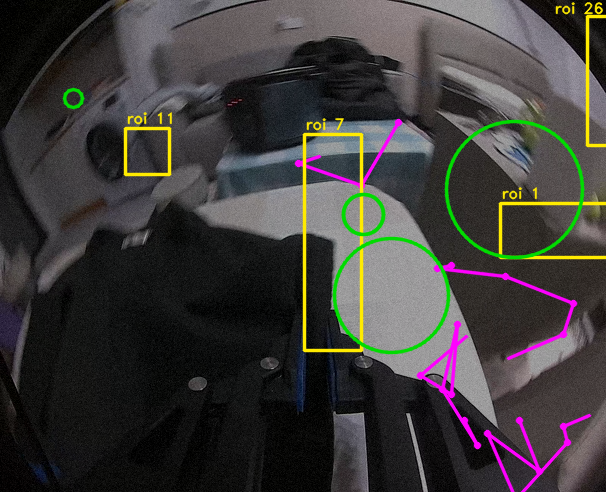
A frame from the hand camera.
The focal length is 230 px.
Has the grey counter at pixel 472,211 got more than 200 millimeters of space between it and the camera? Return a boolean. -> True
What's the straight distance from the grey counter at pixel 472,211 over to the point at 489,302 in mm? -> Roughly 150 millimeters.
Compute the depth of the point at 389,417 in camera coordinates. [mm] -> Roughly 52 millimeters.
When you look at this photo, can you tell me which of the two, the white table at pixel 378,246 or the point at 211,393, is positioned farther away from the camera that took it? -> The white table at pixel 378,246.
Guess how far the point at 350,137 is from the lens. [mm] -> Roughly 667 millimeters.
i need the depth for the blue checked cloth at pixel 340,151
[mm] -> Roughly 598 millimeters.
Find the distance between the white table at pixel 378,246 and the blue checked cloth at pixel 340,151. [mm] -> Roughly 483 millimeters.
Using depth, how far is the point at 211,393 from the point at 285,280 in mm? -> Roughly 99 millimeters.
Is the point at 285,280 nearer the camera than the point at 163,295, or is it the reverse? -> The point at 285,280.
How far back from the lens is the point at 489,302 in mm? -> Roughly 268 millimeters.
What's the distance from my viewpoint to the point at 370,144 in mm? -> Roughly 622 millimeters.
